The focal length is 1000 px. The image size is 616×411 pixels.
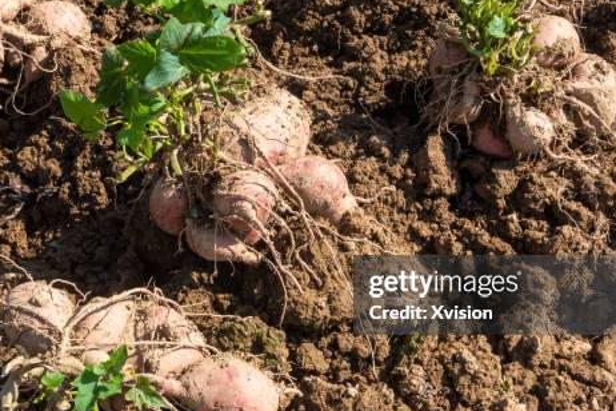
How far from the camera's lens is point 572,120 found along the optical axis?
2.95 metres

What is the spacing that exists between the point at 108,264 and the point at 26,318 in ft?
1.30

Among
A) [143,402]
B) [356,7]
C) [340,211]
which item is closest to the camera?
[143,402]

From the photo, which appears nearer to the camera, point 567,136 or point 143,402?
point 143,402

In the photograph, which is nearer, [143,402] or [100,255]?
[143,402]

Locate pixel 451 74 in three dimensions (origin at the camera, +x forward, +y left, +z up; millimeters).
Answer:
(2934, -419, 384)

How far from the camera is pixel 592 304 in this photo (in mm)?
2722

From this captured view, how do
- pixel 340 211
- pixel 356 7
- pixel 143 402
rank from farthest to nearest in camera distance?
pixel 356 7 > pixel 340 211 > pixel 143 402

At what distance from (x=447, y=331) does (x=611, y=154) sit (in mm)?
777

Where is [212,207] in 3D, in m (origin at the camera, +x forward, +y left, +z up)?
(2.61, 0.25, -0.01)

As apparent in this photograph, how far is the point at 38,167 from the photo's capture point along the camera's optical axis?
115 inches

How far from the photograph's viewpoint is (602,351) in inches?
105

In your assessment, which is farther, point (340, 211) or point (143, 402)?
point (340, 211)

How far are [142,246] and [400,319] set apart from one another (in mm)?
739

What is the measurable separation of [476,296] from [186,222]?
32.0 inches

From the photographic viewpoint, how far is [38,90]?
119 inches

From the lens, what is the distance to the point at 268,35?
10.5ft

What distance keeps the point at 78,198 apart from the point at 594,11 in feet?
5.72

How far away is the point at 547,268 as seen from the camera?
2742mm

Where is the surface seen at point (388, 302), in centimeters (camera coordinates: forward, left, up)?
(265, -21, -26)

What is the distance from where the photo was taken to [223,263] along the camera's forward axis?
8.81 feet

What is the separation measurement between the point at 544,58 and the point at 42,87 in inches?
59.4

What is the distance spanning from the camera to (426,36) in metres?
3.14
